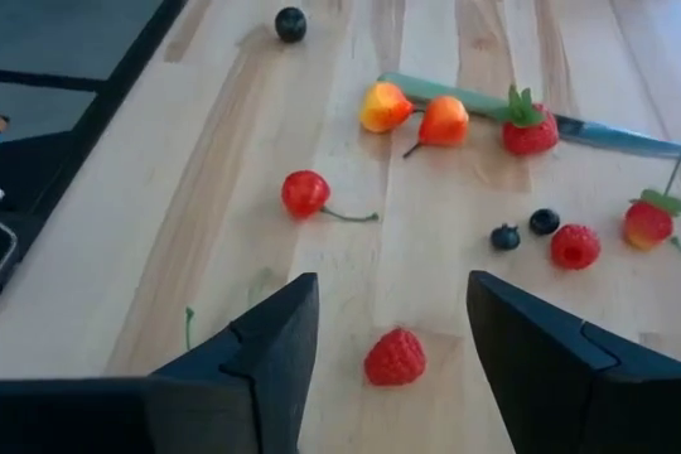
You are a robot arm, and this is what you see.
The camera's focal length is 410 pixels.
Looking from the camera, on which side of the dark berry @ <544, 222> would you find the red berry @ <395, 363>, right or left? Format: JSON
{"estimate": "left"}
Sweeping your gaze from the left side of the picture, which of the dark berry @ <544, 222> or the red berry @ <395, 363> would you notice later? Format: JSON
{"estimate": "the dark berry"}
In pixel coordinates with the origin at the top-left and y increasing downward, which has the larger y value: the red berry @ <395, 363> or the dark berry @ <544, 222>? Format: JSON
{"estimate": "the red berry"}
